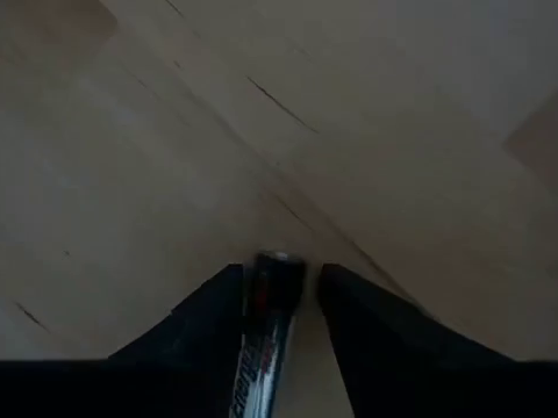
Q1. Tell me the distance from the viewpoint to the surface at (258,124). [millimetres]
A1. 102mm, roughly.

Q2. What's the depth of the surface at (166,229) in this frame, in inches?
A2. Its depth is about 4.1in.

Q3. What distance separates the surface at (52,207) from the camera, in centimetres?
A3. Somewhere near 10.6cm.

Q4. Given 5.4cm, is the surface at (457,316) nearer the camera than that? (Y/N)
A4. N

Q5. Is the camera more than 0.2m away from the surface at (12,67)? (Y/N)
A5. N

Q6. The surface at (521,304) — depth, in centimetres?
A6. About 10.1cm from the camera.

